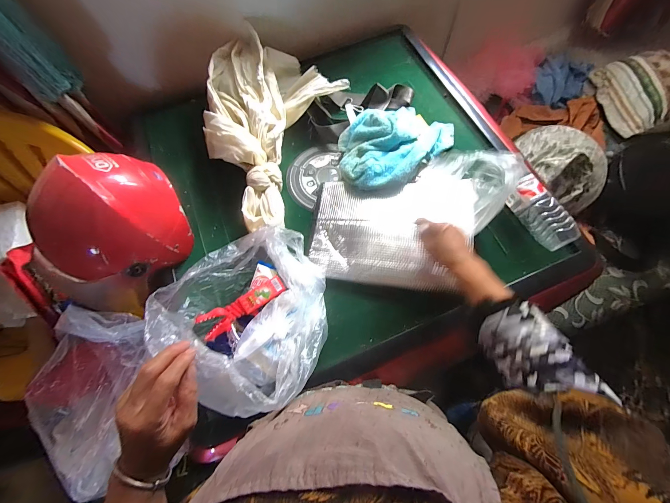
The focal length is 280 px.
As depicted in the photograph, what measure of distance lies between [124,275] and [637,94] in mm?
1702

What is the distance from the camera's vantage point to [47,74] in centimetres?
52.9

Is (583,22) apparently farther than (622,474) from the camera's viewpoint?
Yes

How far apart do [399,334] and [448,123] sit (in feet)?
1.75

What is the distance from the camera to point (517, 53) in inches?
46.61

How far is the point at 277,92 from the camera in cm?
68.8

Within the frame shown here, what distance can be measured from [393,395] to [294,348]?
0.17 metres

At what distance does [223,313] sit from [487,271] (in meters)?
0.44

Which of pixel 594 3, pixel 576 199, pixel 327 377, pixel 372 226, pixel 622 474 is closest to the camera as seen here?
pixel 622 474

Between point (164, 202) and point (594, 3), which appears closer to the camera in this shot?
point (164, 202)

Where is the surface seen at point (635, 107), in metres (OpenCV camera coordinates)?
(1.101, -0.527, 1.039)

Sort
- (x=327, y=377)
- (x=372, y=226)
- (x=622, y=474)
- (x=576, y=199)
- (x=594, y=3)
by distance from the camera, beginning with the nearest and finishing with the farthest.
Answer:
(x=622, y=474)
(x=327, y=377)
(x=372, y=226)
(x=576, y=199)
(x=594, y=3)

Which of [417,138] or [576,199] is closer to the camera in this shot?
[417,138]

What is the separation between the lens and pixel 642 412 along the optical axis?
3.502 feet

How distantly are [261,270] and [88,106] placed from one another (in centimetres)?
55.3

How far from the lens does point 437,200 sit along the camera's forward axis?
59.9 cm

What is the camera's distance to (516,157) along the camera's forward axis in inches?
20.05

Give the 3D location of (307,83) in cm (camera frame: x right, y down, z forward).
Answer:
(-6.8, -42.3, 71.6)

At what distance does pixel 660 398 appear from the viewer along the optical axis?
105.2 cm

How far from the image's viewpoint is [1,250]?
0.67 m

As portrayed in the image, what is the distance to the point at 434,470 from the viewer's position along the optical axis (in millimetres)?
207

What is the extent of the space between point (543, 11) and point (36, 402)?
1.95 meters

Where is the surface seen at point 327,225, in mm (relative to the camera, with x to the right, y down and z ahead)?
(-17, -57, 616)
